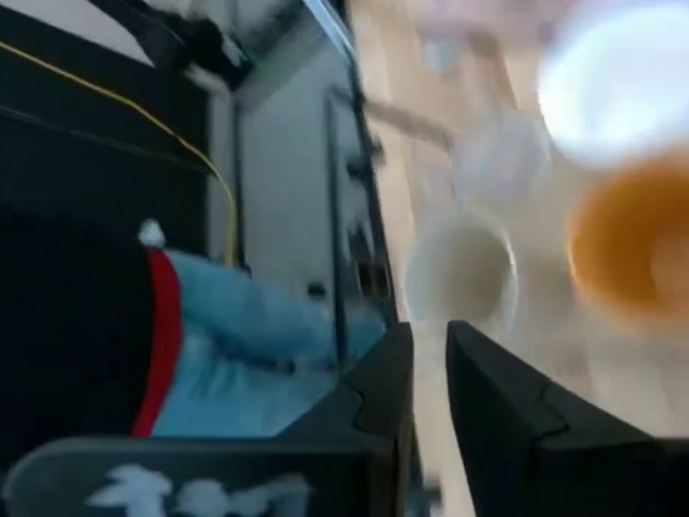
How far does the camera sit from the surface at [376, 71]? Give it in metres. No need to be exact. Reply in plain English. The distance from the camera to the surface at [376, 71] comes out to 0.57 meters.
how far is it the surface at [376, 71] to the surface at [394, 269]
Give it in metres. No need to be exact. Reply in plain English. The distance of the surface at [376, 71] from the surface at [394, 269] is about 0.25 meters.
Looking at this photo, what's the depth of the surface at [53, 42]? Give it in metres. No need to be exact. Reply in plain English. Relative to the camera, the surface at [53, 42] sits at a depth of 2.16 meters.
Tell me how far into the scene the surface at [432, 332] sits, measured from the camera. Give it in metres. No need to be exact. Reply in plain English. The distance from the camera to the surface at [432, 332] comes out to 0.28 meters.
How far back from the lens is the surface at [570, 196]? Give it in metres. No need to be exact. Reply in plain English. The surface at [570, 196] has a depth from the camera of 0.33 meters.
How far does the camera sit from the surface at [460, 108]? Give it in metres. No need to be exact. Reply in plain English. In camera coordinates, the surface at [460, 108] has a depth of 0.47 meters.
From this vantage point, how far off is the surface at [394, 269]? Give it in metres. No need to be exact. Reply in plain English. The z-distance from the camera to the surface at [394, 269] is 0.51 meters.
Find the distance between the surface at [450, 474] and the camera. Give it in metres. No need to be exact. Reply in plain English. Relative to the camera, the surface at [450, 474] sits at a depth of 0.43 meters.
